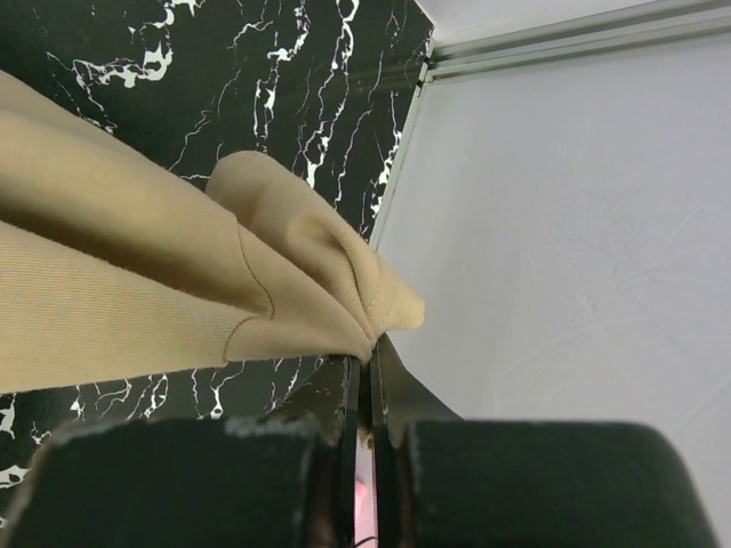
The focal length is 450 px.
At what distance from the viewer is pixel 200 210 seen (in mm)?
135

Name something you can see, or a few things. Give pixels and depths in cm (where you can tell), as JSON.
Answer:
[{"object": "counter", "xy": [229, 69], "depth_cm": 33.9}, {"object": "tan shirt", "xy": [149, 285]}]

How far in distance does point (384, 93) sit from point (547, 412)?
0.346 meters

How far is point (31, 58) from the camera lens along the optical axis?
0.839ft

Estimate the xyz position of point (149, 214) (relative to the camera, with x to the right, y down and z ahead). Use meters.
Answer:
(-0.063, -0.019, 0.128)

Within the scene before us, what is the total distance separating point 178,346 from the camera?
117 millimetres

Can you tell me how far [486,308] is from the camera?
0.447m

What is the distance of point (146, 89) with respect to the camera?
11.87 inches

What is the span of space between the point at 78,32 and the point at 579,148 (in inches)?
16.00

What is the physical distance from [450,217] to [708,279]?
0.243m

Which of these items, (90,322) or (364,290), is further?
(364,290)

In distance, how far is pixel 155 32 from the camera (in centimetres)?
29.9

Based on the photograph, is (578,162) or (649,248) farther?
(578,162)

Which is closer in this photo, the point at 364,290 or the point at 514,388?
the point at 364,290

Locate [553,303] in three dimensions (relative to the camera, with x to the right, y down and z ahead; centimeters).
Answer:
(16.7, 2.2, 40.5)

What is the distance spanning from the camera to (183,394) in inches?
14.12

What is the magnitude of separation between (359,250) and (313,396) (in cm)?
5.4

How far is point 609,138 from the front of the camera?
1.328 ft
